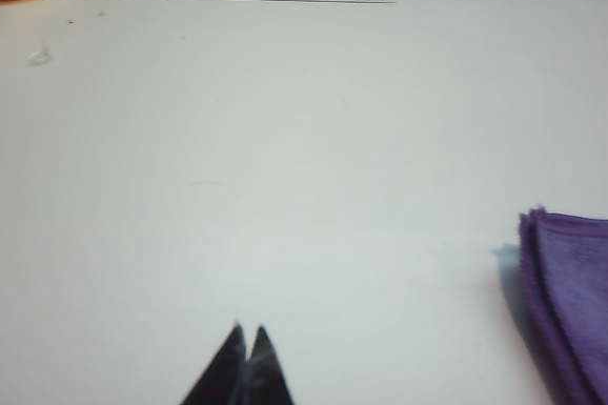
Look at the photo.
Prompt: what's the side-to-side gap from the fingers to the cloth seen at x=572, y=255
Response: Maybe 14.4 cm to the right.

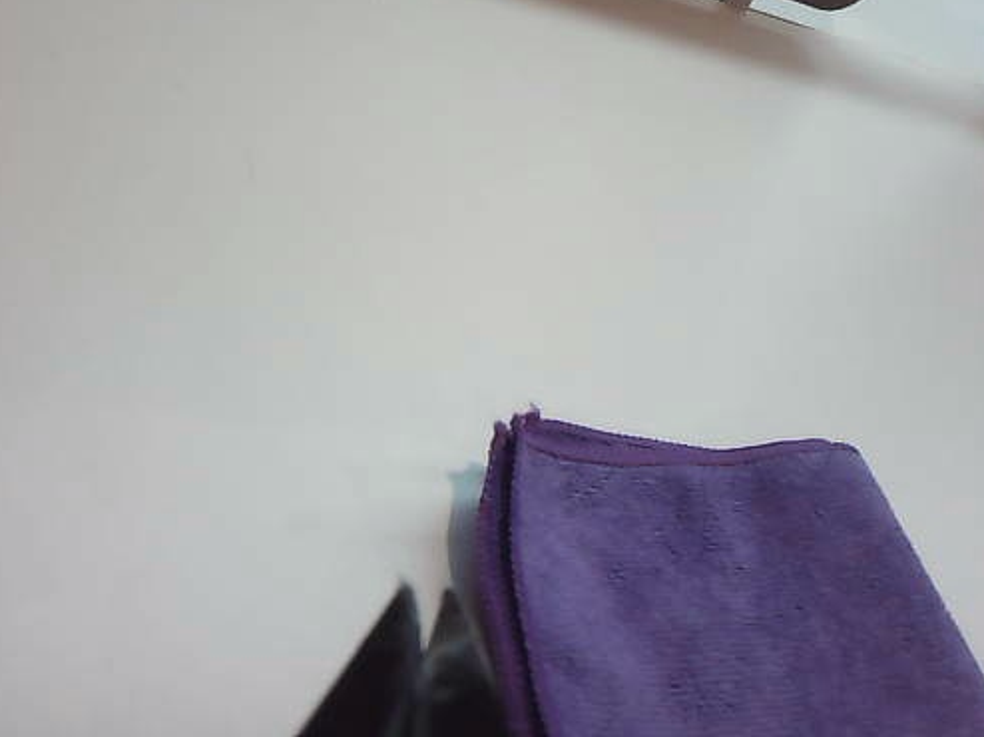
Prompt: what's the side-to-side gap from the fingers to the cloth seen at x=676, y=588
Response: Maybe 5.6 cm to the right.

